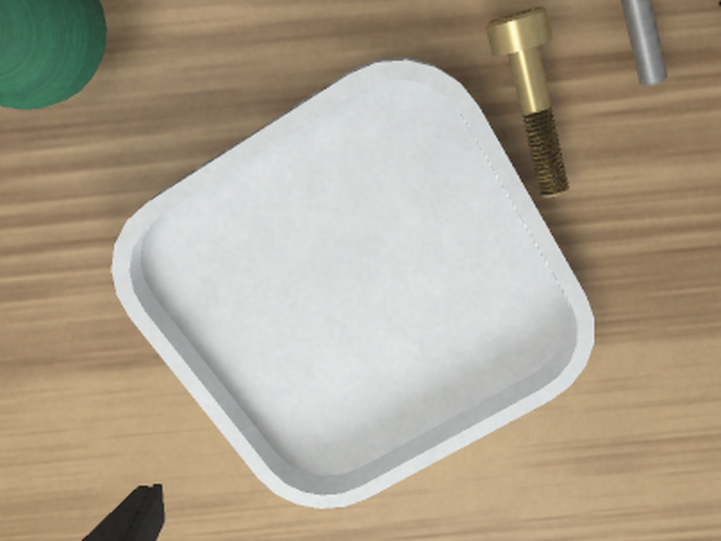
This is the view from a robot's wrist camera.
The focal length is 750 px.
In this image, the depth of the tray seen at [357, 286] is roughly 12 inches.
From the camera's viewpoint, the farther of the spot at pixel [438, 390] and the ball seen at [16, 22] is the spot at pixel [438, 390].
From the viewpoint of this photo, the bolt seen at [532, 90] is 11 inches away.
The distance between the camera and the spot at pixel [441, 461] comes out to 14 inches.
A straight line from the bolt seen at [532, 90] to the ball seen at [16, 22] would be 7 inches long.
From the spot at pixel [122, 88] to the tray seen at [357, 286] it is 5 inches.
